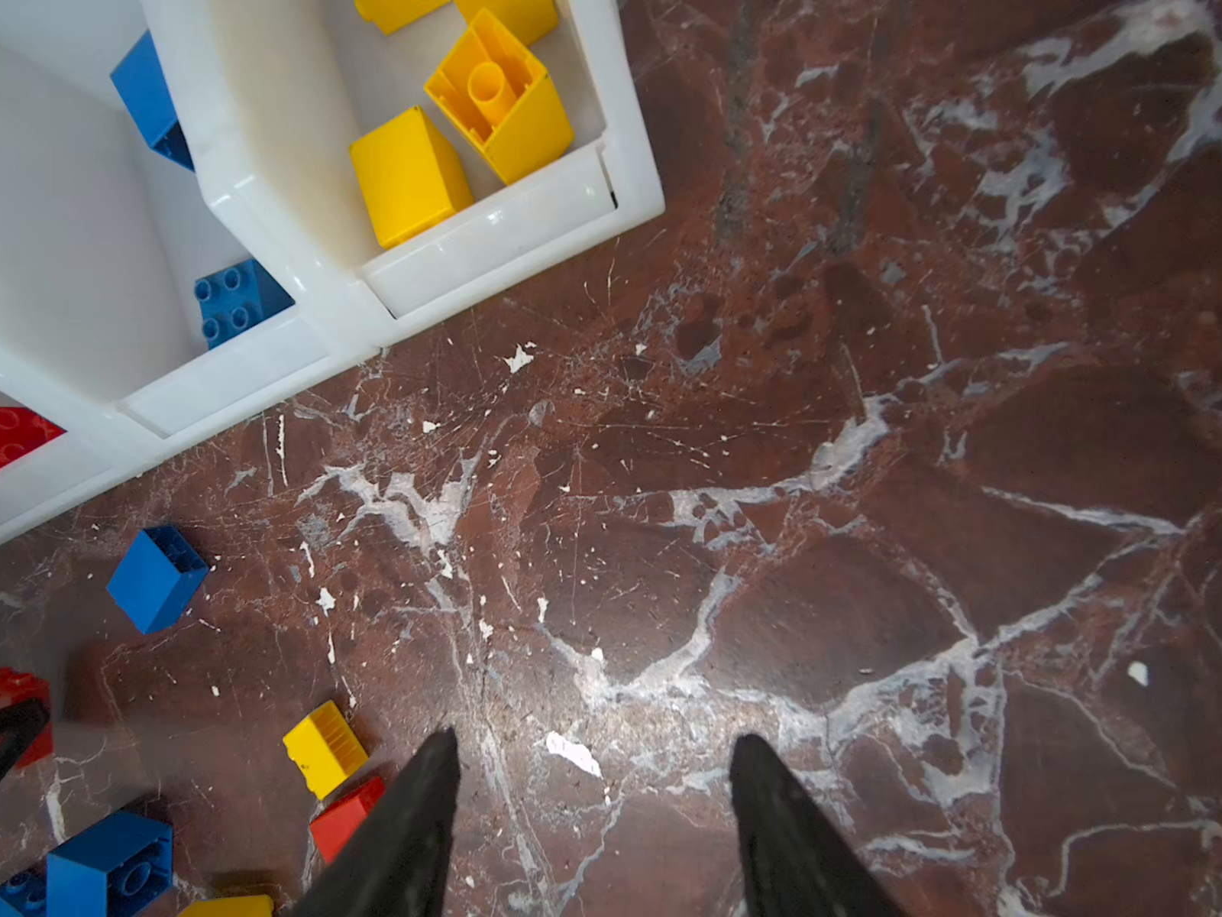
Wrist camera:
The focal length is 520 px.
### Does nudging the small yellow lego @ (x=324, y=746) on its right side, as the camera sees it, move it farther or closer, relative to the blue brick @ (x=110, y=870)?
closer

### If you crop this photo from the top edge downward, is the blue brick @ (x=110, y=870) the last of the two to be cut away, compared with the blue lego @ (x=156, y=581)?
yes

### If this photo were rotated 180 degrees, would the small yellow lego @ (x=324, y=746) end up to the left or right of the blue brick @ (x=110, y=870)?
left

